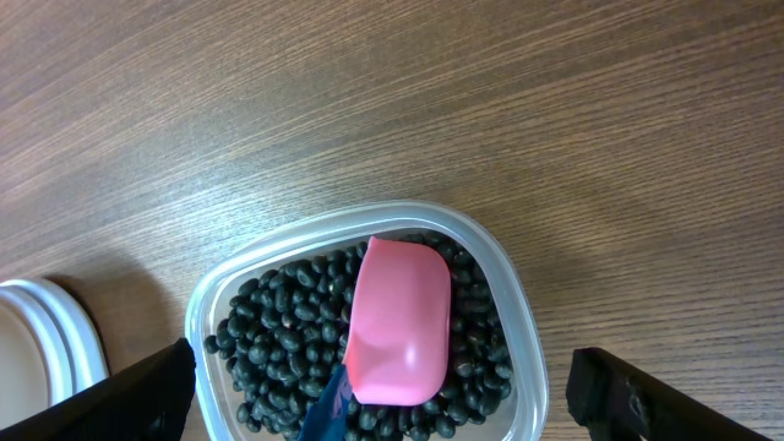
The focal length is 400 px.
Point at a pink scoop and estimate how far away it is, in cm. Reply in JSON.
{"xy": [396, 357], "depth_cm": 15.6}
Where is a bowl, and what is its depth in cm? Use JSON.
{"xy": [333, 230], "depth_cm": 17.3}
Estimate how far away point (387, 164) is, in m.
0.23
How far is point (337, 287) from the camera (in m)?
0.19
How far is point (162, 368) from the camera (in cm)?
8.1
